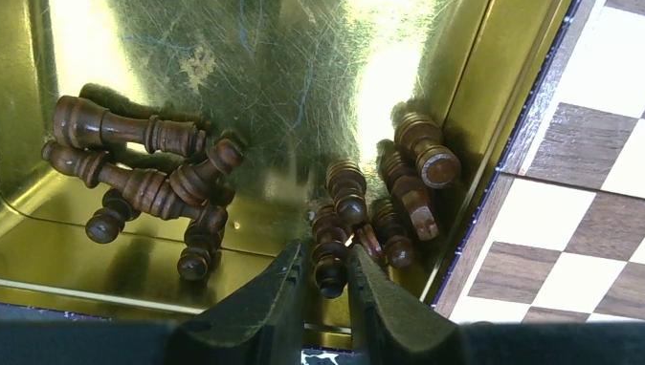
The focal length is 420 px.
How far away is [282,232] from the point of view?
179 mm

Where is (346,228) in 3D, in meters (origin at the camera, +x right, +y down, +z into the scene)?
(0.009, 0.017, 0.152)

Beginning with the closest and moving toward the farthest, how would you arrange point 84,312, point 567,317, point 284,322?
point 284,322, point 84,312, point 567,317

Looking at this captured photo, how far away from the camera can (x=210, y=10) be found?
14.0 centimetres

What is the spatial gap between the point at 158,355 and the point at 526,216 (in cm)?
15.3

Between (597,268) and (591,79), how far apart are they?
0.273 ft

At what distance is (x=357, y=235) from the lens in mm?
152

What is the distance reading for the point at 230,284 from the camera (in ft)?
0.522

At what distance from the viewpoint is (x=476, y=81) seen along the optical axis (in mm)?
134

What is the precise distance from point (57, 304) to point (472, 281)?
0.501 feet

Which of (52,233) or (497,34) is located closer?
(497,34)

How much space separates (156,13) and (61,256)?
0.092 metres

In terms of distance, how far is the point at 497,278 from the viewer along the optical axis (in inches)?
6.65

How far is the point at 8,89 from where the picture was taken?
0.150m

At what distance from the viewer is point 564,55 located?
0.424 feet

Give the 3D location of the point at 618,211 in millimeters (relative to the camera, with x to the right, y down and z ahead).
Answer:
(114, 11, 155)

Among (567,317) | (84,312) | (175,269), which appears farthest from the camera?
(567,317)

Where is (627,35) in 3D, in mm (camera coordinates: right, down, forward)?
(95, -46, 127)

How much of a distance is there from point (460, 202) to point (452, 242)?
0.043ft

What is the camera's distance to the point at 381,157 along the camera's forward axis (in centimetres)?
16.2

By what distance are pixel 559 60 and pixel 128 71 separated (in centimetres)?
14.5

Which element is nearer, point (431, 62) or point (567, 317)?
point (431, 62)

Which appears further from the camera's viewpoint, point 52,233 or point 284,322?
point 52,233
